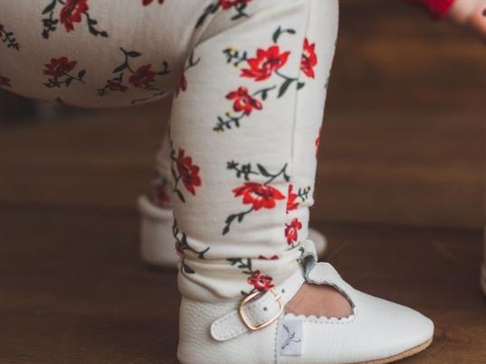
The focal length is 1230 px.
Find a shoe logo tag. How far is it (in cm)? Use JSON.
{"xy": [291, 337], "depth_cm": 60.3}
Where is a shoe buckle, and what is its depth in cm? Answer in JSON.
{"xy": [252, 299], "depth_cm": 59.9}
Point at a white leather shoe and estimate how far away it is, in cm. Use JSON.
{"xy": [297, 335], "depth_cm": 60.4}
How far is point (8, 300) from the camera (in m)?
0.732
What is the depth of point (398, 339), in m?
0.615
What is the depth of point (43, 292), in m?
0.750
